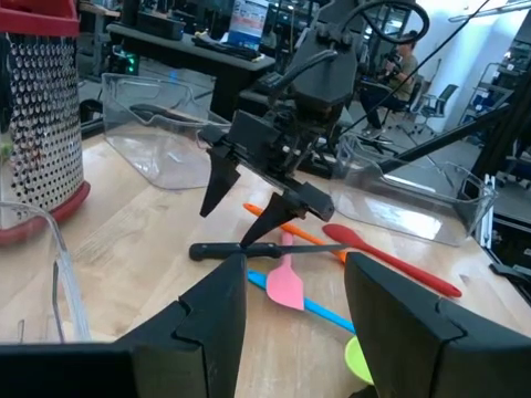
Prompt: If the pink spatula @ (284, 283) tows the black-handled knife @ (204, 250) behind it, which way is the pair heading in the image, left or right? Answer in JSON.
Response: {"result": "right"}

Prompt: If a laser pointer held at the pink spatula @ (284, 283) put its dot on the black-handled knife @ (204, 250), in which direction across the image was it shining, right or left? Answer in JSON.
Response: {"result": "left"}

